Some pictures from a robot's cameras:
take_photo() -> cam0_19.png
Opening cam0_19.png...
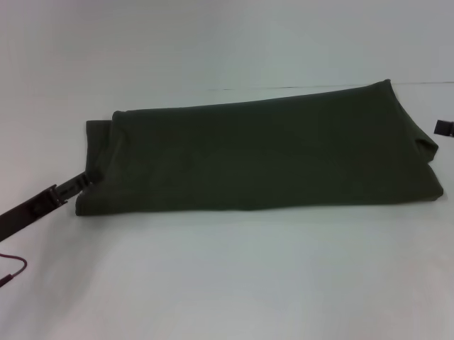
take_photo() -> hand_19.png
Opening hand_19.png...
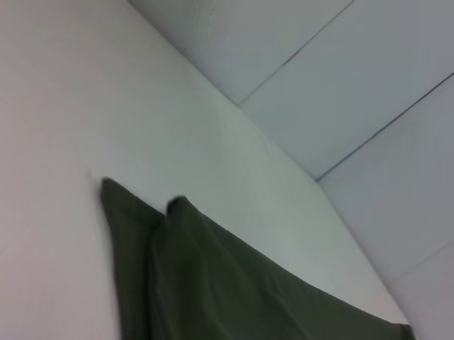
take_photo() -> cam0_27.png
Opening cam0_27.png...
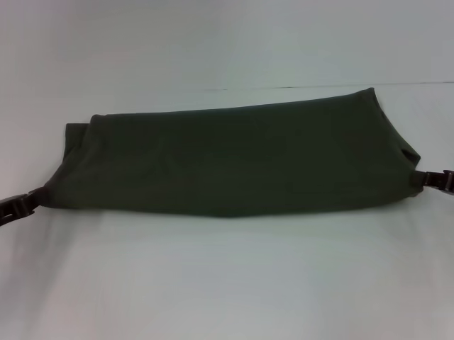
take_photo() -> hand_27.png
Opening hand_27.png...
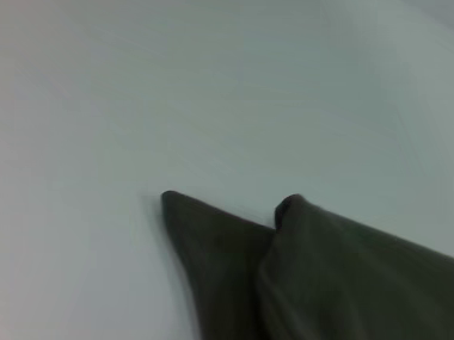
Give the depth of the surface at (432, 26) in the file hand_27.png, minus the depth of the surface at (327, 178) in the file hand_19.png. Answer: -24.8 centimetres
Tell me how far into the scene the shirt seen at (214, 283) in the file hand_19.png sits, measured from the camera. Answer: Roughly 35.5 centimetres
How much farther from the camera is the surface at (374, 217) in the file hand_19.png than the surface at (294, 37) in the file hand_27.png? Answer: 47.7 centimetres
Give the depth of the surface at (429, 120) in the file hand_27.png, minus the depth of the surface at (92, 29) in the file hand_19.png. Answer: 9.8 centimetres
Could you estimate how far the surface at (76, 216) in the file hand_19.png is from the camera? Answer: Roughly 27.8 centimetres
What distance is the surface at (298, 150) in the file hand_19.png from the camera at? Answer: Roughly 121.1 centimetres
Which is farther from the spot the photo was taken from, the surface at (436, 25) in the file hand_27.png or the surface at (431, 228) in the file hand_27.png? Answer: The surface at (436, 25) in the file hand_27.png
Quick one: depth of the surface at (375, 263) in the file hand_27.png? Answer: Roughly 40.1 centimetres
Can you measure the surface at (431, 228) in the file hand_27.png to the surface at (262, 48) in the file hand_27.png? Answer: Roughly 20.1 centimetres
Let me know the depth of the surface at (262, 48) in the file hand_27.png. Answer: Roughly 58.3 centimetres
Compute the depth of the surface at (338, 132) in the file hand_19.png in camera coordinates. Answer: Roughly 120.8 centimetres
